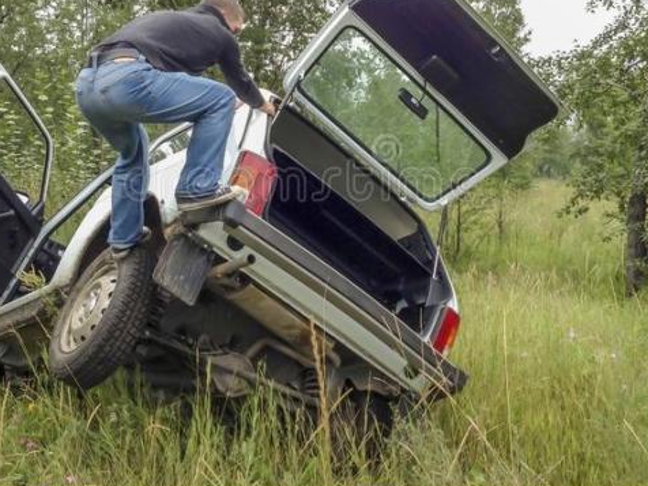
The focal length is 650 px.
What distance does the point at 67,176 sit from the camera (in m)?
7.92

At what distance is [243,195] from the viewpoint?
2.80 m

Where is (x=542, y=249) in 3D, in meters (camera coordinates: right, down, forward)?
(3.11, 0.10, 9.06)

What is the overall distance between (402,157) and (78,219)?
3900 mm

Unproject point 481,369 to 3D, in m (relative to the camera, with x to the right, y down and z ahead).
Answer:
(0.92, 0.74, 3.73)

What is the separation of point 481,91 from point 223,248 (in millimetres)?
1913

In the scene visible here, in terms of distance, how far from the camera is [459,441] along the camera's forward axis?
3101mm

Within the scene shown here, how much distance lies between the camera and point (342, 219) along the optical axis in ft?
13.4

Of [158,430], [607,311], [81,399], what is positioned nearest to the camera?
[158,430]

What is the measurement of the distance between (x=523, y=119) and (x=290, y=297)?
1923 mm

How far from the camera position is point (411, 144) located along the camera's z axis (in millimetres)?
4013

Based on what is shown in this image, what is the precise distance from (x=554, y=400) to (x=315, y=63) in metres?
2.18

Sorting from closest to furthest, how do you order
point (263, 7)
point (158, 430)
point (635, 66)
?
point (158, 430), point (635, 66), point (263, 7)

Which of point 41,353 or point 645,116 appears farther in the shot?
point 645,116

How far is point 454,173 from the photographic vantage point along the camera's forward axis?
404 cm

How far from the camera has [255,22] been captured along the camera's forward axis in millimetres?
11001

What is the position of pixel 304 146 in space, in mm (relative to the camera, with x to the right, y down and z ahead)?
(-128, -633, 4242)

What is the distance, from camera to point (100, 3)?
11.9m

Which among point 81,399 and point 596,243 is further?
point 596,243

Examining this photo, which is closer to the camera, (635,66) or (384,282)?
(384,282)

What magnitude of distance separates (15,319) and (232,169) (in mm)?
1490

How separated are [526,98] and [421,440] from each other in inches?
77.2

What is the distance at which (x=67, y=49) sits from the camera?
15.4 m
